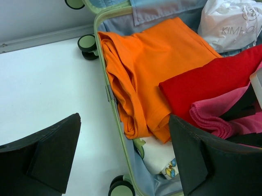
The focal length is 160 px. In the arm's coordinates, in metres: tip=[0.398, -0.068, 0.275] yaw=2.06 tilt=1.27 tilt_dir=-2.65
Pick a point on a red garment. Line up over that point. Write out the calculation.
Red garment: pixel (205, 85)
Going straight down, the gripper lands at: (130, 143)
Error right in the picture ≈ 0.147 m
Error up in the picture ≈ 0.102 m
Picture right, in the arm's axes = (cos(yaw), sin(yaw)) = (cos(2.06), sin(2.06)) = (-0.470, 0.883)
Picture up, in the arm's axes = (-sin(yaw), cos(yaw)) = (-0.883, -0.470)
Move = error right × picture right + error up × picture up = 0.147 × (-0.470, 0.883) + 0.102 × (-0.883, -0.470) = (-0.159, 0.082) m
New position = tip + move = (0.398, -0.068) + (-0.159, 0.082) = (0.239, 0.014) m
Length of the move = √((-0.159)² + 0.082²) = 0.179 m
Lined up before the move (within 0.02 m)? 0.179 ≥ 0.02, so no
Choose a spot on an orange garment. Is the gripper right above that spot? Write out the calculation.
Orange garment: pixel (155, 69)
Going straight down, the gripper lands at: (130, 143)
Error right in the picture ≈ 0.061 m
Error up in the picture ≈ 0.170 m
Picture right, in the arm's axes = (cos(yaw), sin(yaw)) = (cos(2.06), sin(2.06)) = (-0.470, 0.883)
Picture up, in the arm's axes = (-sin(yaw), cos(yaw)) = (-0.883, -0.470)
Move = error right × picture right + error up × picture up = 0.061 × (-0.470, 0.883) + 0.170 × (-0.883, -0.470) = (-0.179, -0.026) m
New position = tip + move = (0.398, -0.068) + (-0.179, -0.026) = (0.219, -0.094) m
Length of the move = √((-0.179)² + (-0.026)²) = 0.181 m
Lined up (within 0.02 m)? 0.181 ≥ 0.02, so no
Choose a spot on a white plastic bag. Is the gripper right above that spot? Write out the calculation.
White plastic bag: pixel (229, 21)
Going straight down, the gripper lands at: (130, 143)
Error right in the picture ≈ 0.227 m
Error up in the picture ≈ 0.259 m
Picture right, in the arm's axes = (cos(yaw), sin(yaw)) = (cos(2.06), sin(2.06)) = (-0.470, 0.883)
Picture up, in the arm's axes = (-sin(yaw), cos(yaw)) = (-0.883, -0.470)
Move = error right × picture right + error up × picture up = 0.227 × (-0.470, 0.883) + 0.259 × (-0.883, -0.470) = (-0.335, 0.079) m
New position = tip + move = (0.398, -0.068) + (-0.335, 0.079) = (0.063, 0.011) m
Length of the move = √((-0.335)² + 0.079²) = 0.344 m
Lined up (within 0.02 m)? 0.344 ≥ 0.02, so no
